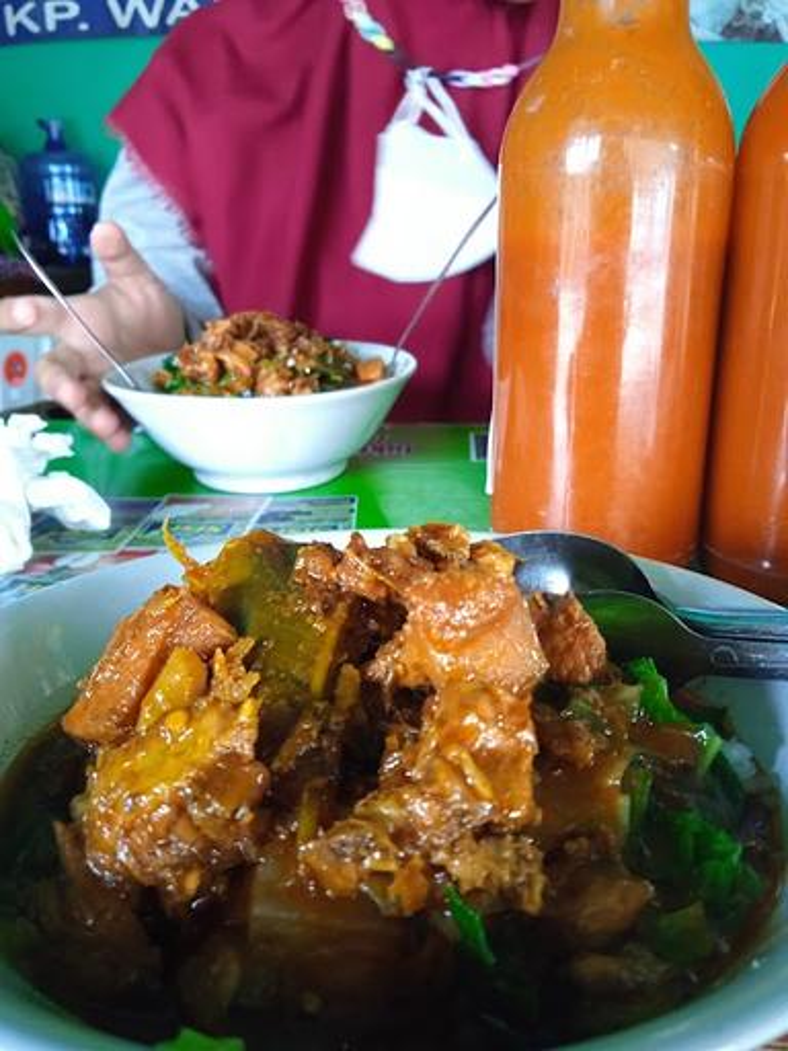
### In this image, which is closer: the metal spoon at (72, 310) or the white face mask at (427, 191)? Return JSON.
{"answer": "metal spoon"}

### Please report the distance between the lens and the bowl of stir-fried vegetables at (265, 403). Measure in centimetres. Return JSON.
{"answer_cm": 73.0}

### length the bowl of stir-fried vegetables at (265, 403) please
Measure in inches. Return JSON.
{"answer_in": 5.8}

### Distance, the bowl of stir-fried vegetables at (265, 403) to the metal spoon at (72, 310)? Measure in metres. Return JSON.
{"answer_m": 0.144}

